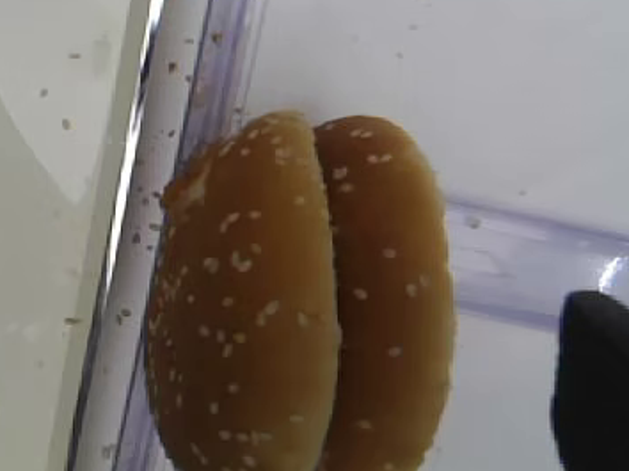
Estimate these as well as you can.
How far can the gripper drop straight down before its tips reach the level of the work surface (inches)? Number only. 5
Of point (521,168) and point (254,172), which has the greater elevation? point (254,172)
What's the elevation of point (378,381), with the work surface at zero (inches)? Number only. 4
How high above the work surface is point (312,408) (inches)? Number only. 4
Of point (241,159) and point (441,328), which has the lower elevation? point (241,159)
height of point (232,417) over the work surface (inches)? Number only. 4
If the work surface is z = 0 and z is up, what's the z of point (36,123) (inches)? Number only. 0
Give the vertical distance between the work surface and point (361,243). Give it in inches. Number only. 3
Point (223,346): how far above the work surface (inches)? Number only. 4
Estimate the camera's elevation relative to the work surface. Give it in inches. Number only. 10
